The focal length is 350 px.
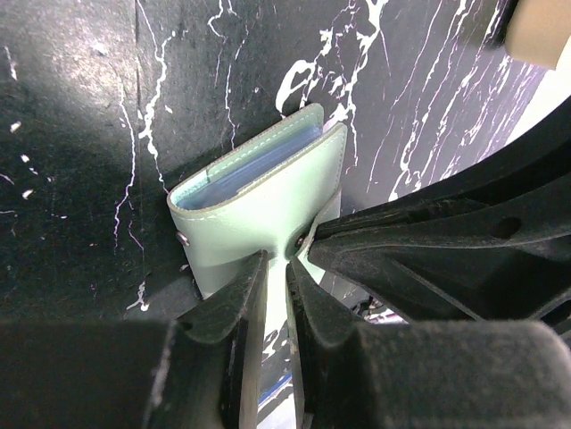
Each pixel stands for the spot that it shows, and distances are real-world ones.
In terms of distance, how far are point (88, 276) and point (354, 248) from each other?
9.6cm

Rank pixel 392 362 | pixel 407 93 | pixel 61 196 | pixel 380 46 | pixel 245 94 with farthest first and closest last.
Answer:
pixel 407 93
pixel 380 46
pixel 245 94
pixel 61 196
pixel 392 362

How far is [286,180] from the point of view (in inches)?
4.84

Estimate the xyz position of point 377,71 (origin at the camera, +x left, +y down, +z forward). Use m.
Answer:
(-0.047, -0.069, 0.166)

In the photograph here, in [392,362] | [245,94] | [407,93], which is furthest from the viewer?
[407,93]

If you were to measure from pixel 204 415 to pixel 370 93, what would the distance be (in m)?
0.160

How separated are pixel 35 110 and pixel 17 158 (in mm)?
12

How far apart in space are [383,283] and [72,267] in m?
0.116

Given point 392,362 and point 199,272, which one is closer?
point 392,362

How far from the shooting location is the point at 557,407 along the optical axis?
2.9 centimetres

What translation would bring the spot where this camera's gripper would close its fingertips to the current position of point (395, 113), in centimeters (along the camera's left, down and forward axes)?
(-7.0, -7.9, 5.4)

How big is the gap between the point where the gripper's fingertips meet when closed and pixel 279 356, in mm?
167

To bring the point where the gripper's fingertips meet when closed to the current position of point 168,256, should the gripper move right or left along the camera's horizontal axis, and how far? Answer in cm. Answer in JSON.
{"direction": "left", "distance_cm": 3.9}

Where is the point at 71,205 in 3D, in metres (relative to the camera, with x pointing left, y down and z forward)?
(0.055, -0.003, 0.092)

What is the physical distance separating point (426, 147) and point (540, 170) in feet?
0.536

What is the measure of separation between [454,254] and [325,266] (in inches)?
2.16

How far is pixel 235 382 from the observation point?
0.212ft

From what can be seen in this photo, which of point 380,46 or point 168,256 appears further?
point 380,46

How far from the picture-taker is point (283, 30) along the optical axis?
11.2 centimetres

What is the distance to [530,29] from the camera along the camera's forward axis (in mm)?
246

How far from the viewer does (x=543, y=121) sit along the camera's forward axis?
12.0cm

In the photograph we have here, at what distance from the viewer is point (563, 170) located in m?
0.115

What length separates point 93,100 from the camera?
0.082 metres

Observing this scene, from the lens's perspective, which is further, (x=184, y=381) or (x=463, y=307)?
(x=463, y=307)

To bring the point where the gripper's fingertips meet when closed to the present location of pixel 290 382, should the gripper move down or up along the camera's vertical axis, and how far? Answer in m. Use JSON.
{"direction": "down", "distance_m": 0.143}

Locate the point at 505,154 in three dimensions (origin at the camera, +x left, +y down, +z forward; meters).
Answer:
(-0.083, -0.023, 0.127)

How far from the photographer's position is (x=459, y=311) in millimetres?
133
